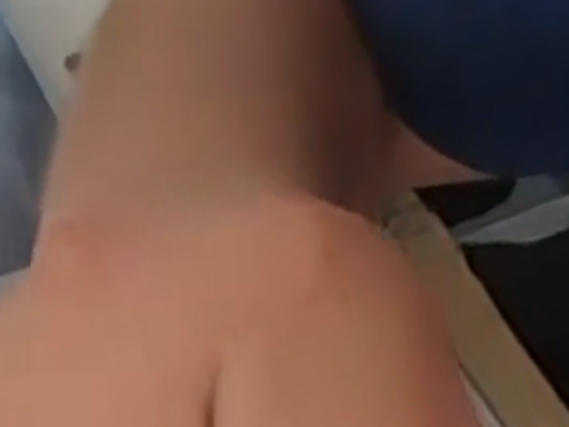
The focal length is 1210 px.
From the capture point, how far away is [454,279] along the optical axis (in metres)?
0.455

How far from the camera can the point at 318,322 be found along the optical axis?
13.4 cm

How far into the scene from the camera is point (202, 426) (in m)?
0.130

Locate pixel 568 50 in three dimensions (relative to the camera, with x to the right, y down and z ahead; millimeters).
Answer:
(73, -43, 327)

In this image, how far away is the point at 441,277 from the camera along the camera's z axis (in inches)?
17.91

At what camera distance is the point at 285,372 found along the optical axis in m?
0.131

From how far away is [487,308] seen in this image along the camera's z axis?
0.449 m

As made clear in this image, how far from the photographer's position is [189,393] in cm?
13.2

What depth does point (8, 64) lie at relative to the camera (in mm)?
475

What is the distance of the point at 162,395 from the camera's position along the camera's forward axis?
0.133 metres
